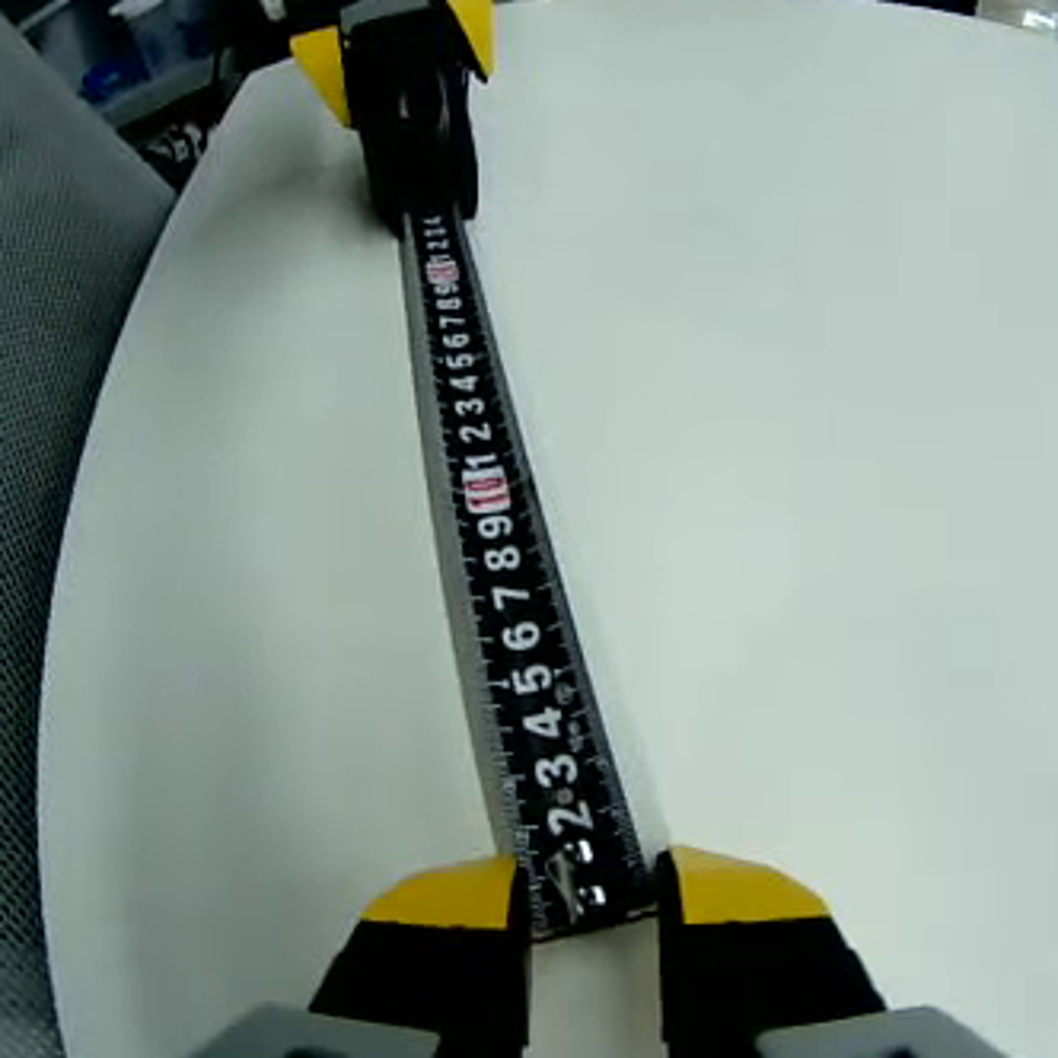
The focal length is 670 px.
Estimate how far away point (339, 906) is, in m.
0.123
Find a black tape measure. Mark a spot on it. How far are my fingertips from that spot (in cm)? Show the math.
Where the fingertips would meet: pixel (619, 847), depth ≈ 12.5 cm
Black tape measure: pixel (559, 795), depth ≈ 12.1 cm
Forward = object depth - fingertip depth = 12.1 - 12.5 = -0.4 cm
Right of the fingertips ≈ -1.2 cm
Down from the fingertips ≈ -1.4 cm
Straight-line distance = sqrt(forward^2 + right^2 + down^2) = sqrt((-0.4)^2 + (-1.2)^2 + (-1.4)^2) = 1.9 cm
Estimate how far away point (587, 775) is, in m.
0.123
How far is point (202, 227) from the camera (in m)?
0.279
